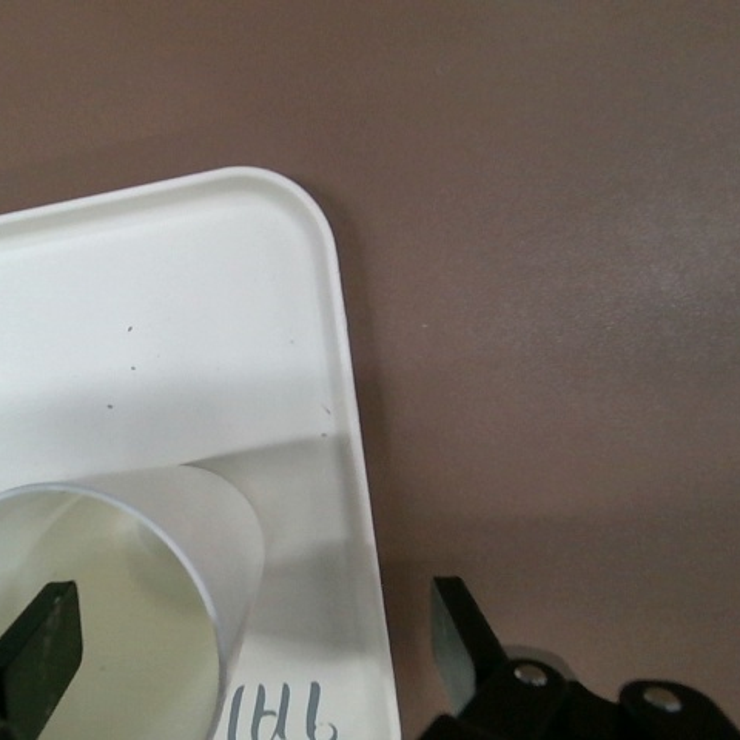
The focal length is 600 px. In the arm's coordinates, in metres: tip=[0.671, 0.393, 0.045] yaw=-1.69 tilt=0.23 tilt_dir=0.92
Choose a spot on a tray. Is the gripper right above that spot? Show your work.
Tray: at (153, 324)
Where the gripper would land: (255, 589)
Gap right in the image ≈ -0.047 m
Gap up in the image ≈ 0.077 m
Image right, in the arm's axes = (cos(yaw), sin(yaw)) = (cos(-1.69), sin(-1.69)) = (-0.119, -0.993)
Image up, in the arm's axes = (-sin(yaw), cos(yaw)) = (0.993, -0.119)
Move = gap right × image right + gap up × image up = -0.047 × (-0.119, -0.993) + 0.077 × (0.993, -0.119) = (0.082, 0.038) m
New position = tip + move = (0.671, 0.393) + (0.082, 0.038) = (0.753, 0.431) m
Length of the move = √(0.082² + 0.038²) = 0.090 m
Lined up (within 0.02 m)? 0.090 ≥ 0.02, so no
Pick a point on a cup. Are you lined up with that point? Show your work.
Cup: at (162, 608)
Where the gripper would land: (255, 589)
Gap right in the image ≈ -0.044 m
Gap up in the image ≈ -0.022 m
Image right, in the arm's axes = (cos(yaw), sin(yaw)) = (cos(-1.69), sin(-1.69)) = (-0.119, -0.993)
Image up, in the arm's axes = (-sin(yaw), cos(yaw)) = (0.993, -0.119)
Move = gap right × image right + gap up × image up = -0.044 × (-0.119, -0.993) + (-0.022) × (0.993, -0.119) = (-0.017, 0.046) m
New position = tip + move = (0.671, 0.393) + (-0.017, 0.046) = (0.654, 0.439) m
Length of the move = √((-0.017)² + 0.046²) = 0.049 m
Lined up (within 0.02 m)? 0.049 ≥ 0.02, so no
